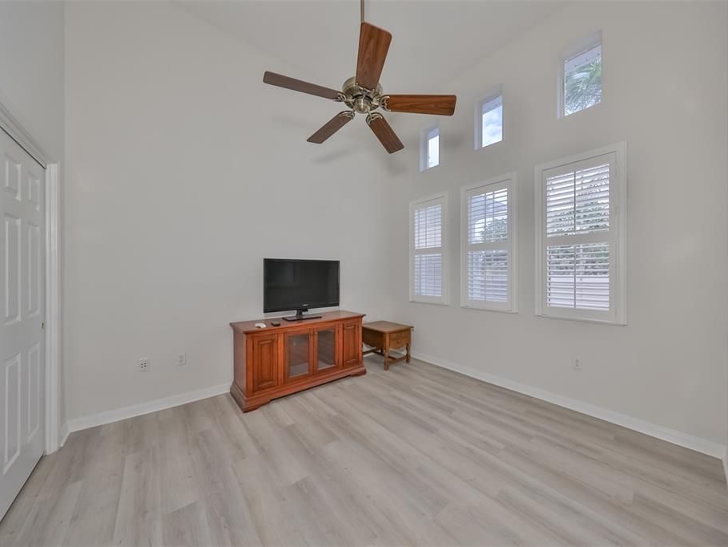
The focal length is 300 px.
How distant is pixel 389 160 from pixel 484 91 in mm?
1679

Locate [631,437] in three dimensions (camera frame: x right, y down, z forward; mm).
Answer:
(2120, 1295, 2230)

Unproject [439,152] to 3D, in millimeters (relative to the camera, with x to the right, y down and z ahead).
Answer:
(1055, -1654, 4025)

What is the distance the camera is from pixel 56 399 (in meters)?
2.26

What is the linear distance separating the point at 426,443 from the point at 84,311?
3038 millimetres

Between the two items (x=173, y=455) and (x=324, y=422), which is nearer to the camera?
(x=173, y=455)

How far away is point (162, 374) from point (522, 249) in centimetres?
386

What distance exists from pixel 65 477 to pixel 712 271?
4.61 metres

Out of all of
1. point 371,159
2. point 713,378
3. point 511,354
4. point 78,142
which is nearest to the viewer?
point 713,378

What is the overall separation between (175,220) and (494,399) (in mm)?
3677

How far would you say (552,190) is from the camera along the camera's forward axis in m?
2.84

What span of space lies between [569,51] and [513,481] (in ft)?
12.2

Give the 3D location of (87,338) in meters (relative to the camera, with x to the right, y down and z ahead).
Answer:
(-2.34, 0.56, 2.64)

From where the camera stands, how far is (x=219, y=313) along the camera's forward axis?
129 inches

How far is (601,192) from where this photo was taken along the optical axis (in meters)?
2.50

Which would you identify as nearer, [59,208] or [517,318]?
[59,208]

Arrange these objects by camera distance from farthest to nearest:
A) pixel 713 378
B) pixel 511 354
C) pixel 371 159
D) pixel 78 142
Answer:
pixel 371 159, pixel 511 354, pixel 78 142, pixel 713 378

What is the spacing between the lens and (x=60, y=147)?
2419 mm

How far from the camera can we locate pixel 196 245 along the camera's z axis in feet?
10.3

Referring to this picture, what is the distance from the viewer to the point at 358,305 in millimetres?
4406

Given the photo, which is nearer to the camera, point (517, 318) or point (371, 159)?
point (517, 318)

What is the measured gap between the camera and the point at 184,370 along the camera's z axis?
3.07m

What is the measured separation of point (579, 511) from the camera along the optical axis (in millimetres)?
1579
